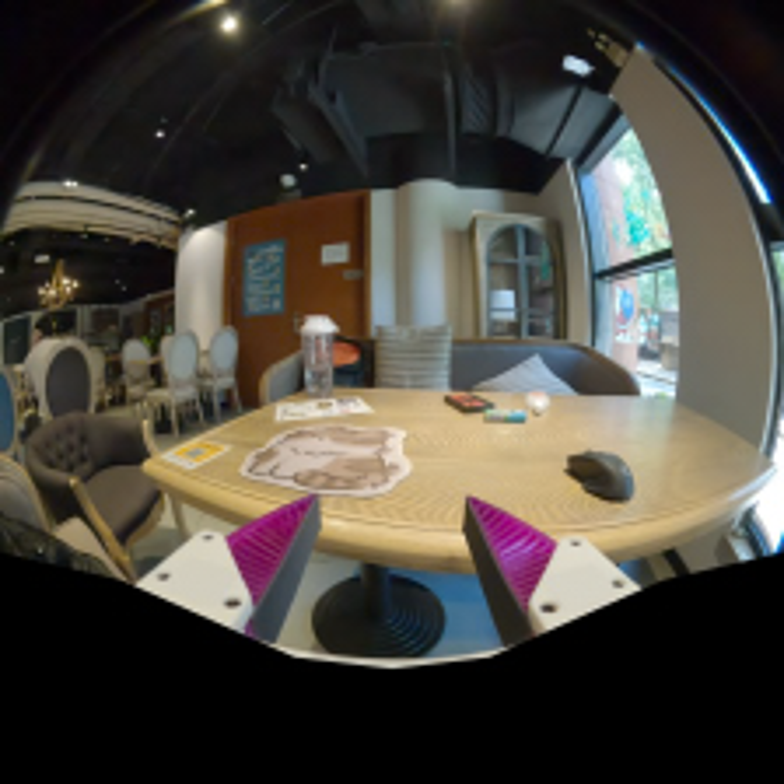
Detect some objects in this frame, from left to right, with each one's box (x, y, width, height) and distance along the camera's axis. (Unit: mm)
1. white dining chair: [122, 340, 32, 73]; 2694 mm
2. white dining chair: [144, 329, 59, 105]; 2423 mm
3. yellow and white card: [164, 441, 64, 28]; 428 mm
4. white dining chair: [200, 326, 42, 94]; 3039 mm
5. brown and white placemat: [242, 424, 168, 73]; 431 mm
6. white printed paper: [276, 396, 95, 24]; 755 mm
7. clear plastic cup: [301, 315, 39, 84]; 778 mm
8. white printed paper: [322, 242, 28, 24]; 3031 mm
9. striped cushion: [374, 326, 78, 62]; 1688 mm
10. striped cushion: [472, 354, 106, 42]; 1498 mm
11. small white round object: [525, 392, 25, 24]; 640 mm
12. black computer mouse: [567, 452, 67, 48]; 295 mm

